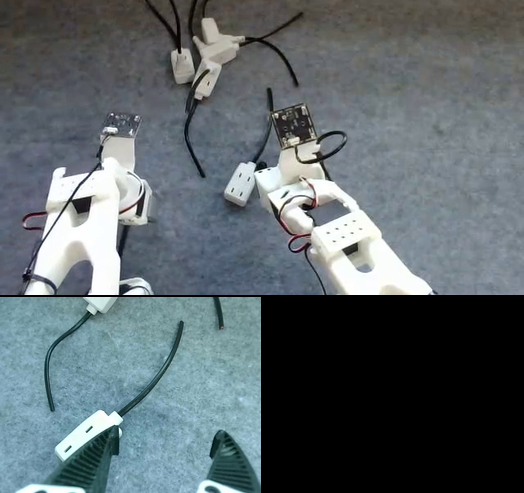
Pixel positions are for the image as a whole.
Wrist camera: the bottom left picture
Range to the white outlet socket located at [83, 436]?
I'd estimate 148 millimeters.

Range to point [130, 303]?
I'd estimate 221 millimeters.

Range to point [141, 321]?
I'd estimate 210 millimeters.

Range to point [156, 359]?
I'd estimate 191 millimeters.

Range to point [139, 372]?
I'd estimate 187 millimeters.

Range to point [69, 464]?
I'd estimate 87 millimeters.

